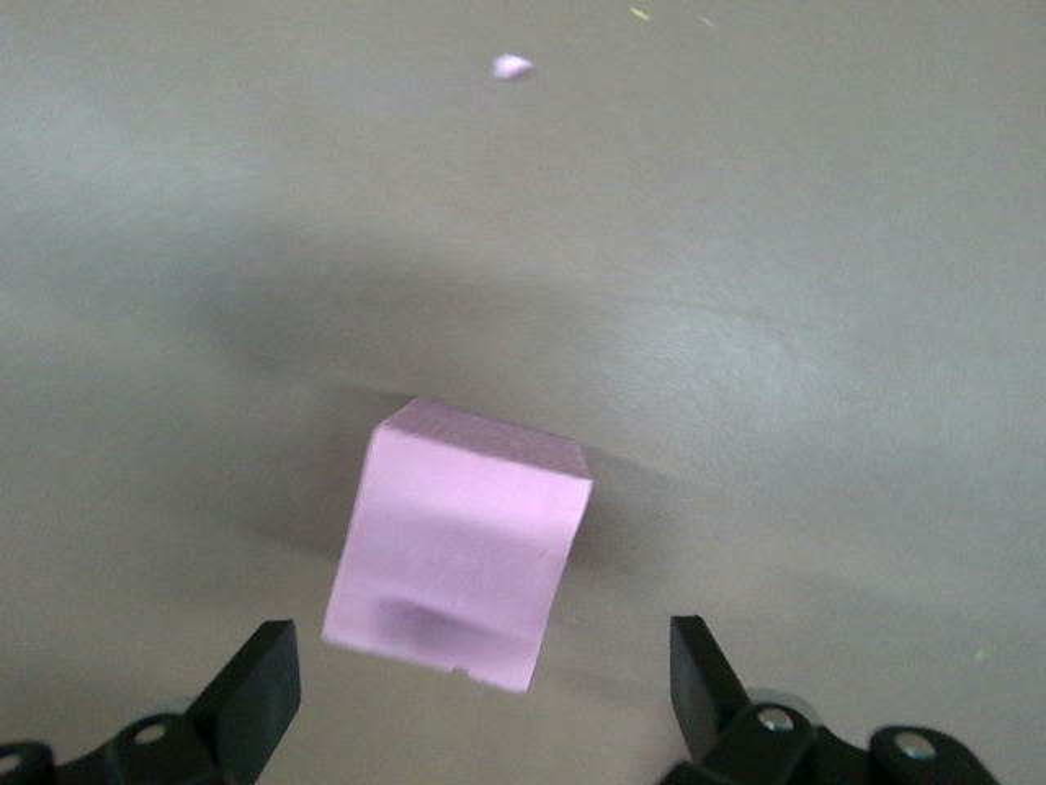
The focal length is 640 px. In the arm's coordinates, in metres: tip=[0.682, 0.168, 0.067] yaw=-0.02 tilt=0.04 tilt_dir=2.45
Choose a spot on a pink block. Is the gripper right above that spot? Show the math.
Pink block: pixel (469, 499)
Where the gripper would land: (487, 613)
Error right in the picture ≈ -0.005 m
Error up in the picture ≈ 0.032 m
Picture right, in the arm's axes = (cos(yaw), sin(yaw)) = (cos(-0.02), sin(-0.02)) = (1.000, -0.020)
Picture up, in the arm's axes = (-sin(yaw), cos(yaw)) = (0.020, 1.000)
Move = error right × picture right + error up × picture up = -0.005 × (1.000, -0.020) + 0.032 × (0.020, 1.000) = (-0.004, 0.032) m
New position = tip + move = (0.682, 0.168) + (-0.004, 0.032) = (0.678, 0.200) m
Distance to move = √((-0.004)² + 0.032²) = 0.032 m
Lined up (within 0.02 m)? 0.032 ≥ 0.02, so no
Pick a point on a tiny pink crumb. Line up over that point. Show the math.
Tiny pink crumb: pixel (510, 66)
Where the gripper would land: (487, 613)
Error right in the picture ≈ 0.007 m
Error up in the picture ≈ 0.165 m
Picture right, in the arm's axes = (cos(yaw), sin(yaw)) = (cos(-0.02), sin(-0.02)) = (1.000, -0.020)
Picture up, in the arm's axes = (-sin(yaw), cos(yaw)) = (0.020, 1.000)
Move = error right × picture right + error up × picture up = 0.007 × (1.000, -0.020) + 0.165 × (0.020, 1.000) = (0.010, 0.165) m
New position = tip + move = (0.682, 0.168) + (0.010, 0.165) = (0.692, 0.333) m
Distance to move = √(0.010² + 0.165²) = 0.165 m
Already lined up (within 0.02 m)? 0.165 ≥ 0.02, so no
